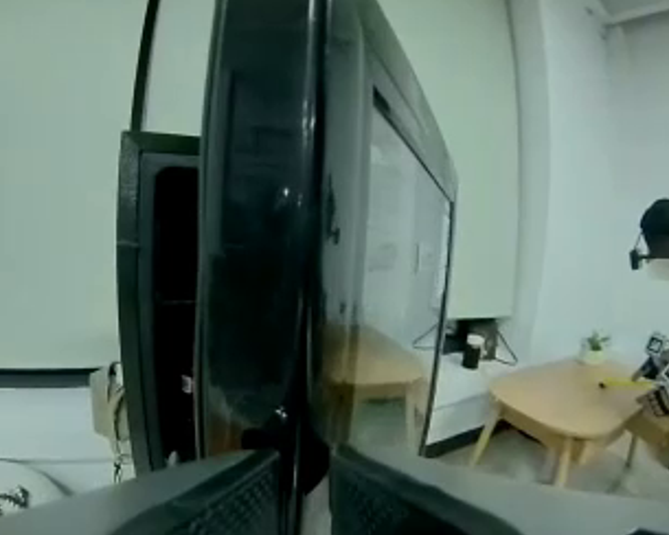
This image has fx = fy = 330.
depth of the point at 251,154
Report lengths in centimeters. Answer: 9.2 centimeters
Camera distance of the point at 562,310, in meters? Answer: 1.626 meters
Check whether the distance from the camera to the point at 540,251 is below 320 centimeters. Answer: yep
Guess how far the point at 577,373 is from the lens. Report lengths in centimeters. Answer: 129.7 centimeters
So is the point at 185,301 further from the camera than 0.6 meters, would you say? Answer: nope
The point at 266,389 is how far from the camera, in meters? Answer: 0.093 meters
